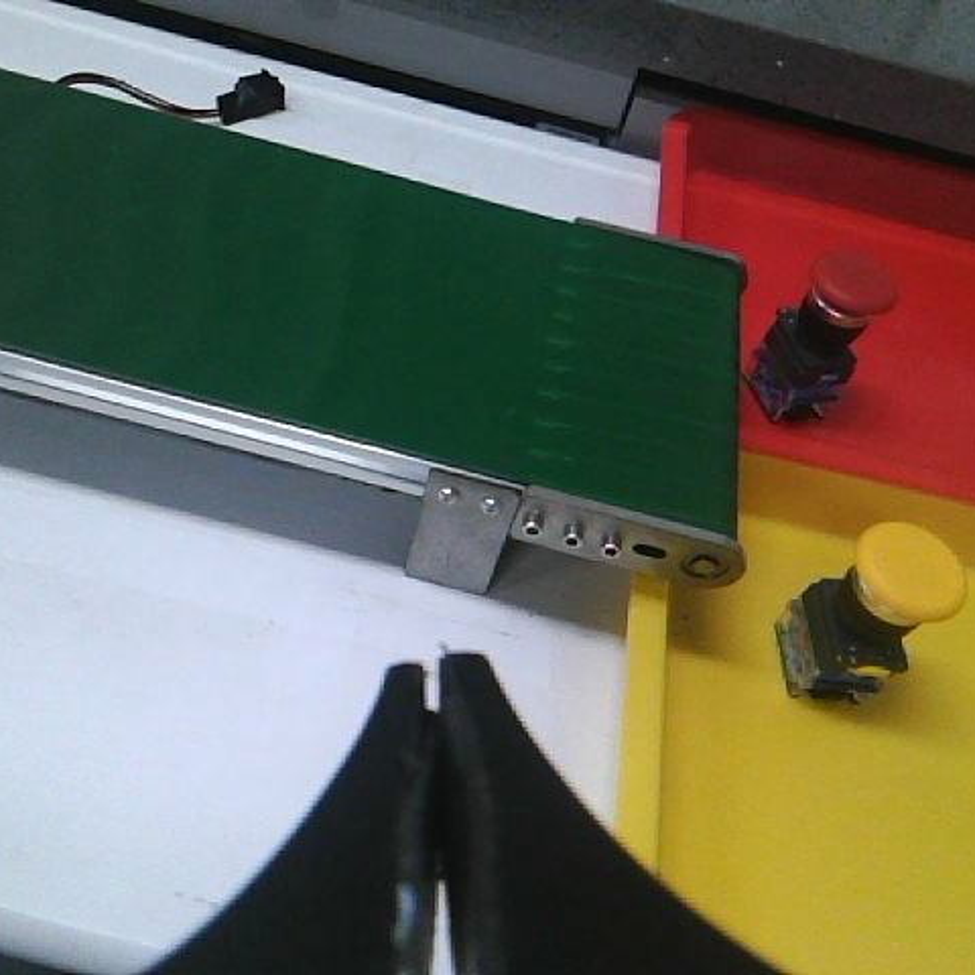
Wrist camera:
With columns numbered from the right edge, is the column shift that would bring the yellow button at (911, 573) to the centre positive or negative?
positive
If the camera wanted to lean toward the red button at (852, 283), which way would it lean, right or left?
right
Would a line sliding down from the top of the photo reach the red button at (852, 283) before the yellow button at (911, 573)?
yes
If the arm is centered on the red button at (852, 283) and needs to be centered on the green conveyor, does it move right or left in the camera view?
left
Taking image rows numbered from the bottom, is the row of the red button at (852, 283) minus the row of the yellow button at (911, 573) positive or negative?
positive
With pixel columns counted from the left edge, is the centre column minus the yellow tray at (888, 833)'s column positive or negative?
negative
